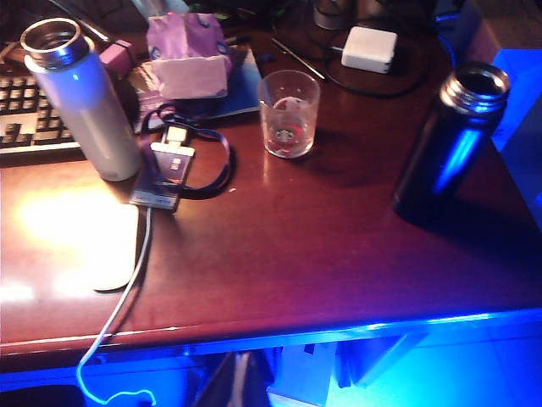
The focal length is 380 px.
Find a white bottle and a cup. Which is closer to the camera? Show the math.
White bottle: at (63, 61), depth ≈ 37.1 cm
Cup: at (289, 93), depth ≈ 51.9 cm
Depths: 37.1 < 51.9
Closer to the camera: white bottle
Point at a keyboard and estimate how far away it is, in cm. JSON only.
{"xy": [32, 127], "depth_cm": 54.6}
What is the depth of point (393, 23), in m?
0.68
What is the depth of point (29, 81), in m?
0.57
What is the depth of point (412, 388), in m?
1.19
